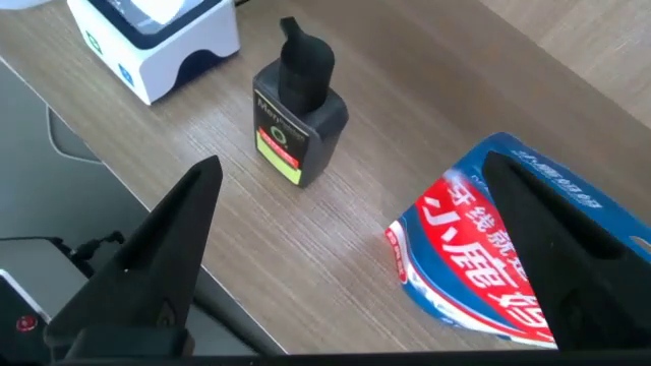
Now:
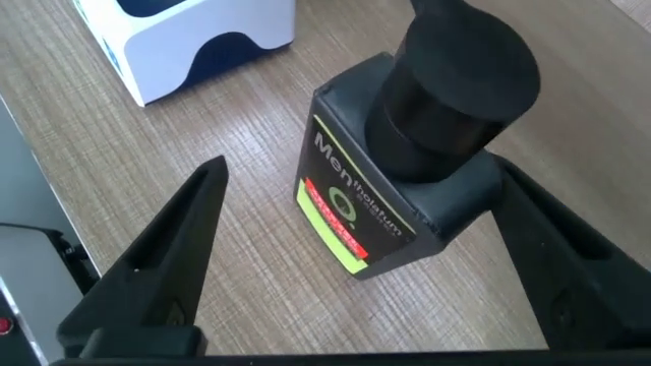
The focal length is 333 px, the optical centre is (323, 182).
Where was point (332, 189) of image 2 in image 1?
[272, 128]
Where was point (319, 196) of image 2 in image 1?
[268, 136]
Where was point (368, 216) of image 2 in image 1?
[290, 135]
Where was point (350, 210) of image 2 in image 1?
[282, 137]
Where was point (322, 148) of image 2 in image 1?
[262, 106]
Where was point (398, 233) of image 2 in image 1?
[303, 139]
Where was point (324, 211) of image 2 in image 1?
[272, 145]
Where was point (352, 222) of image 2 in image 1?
[285, 144]
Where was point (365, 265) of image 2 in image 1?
[300, 172]
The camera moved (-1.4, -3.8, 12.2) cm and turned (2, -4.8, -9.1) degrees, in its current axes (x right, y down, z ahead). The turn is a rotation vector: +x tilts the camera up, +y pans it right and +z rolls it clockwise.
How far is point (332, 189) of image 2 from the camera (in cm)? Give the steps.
Same point in image 1: (272, 128)
Lens distortion: small
Corrected for the turn = (272, 128) rotated by (-2, 4.8, 9.1) degrees = (308, 135)
Parallax in y = 135 - 189 = -54 px
Pixels from centre = 135 - 182 = -47 px
Depth = (focal length * move down - pixels from centre * move ahead) / parallax = (333 * (-3.8) - (-47) * 12.2) / (-54) = (-1265.4 - (-573.4)) / (-54) = -692 / (-54) = 12.8 cm
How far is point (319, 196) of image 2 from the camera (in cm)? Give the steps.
Same point in image 1: (268, 136)
Lens distortion: small
Corrected for the turn = (268, 136) rotated by (-2, 4.8, 9.1) degrees = (303, 142)
Parallax in y = 142 - 196 = -54 px
Pixels from centre = 142 - 182 = -40 px
Depth = (focal length * move down - pixels from centre * move ahead) / parallax = (333 * (-3.8) - (-40) * 12.2) / (-54) = (-1265.4 - (-488)) / (-54) = -777.4 / (-54) = 14.4 cm
